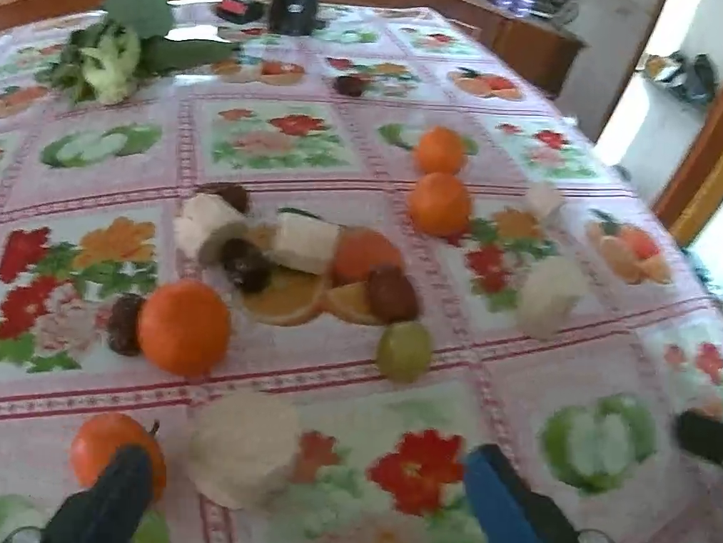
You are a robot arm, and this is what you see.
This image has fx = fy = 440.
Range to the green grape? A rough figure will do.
roughly 7 inches
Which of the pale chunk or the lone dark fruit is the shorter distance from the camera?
the pale chunk
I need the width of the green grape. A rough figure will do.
roughly 1 inch
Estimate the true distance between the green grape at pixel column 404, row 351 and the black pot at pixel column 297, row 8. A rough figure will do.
roughly 17 inches
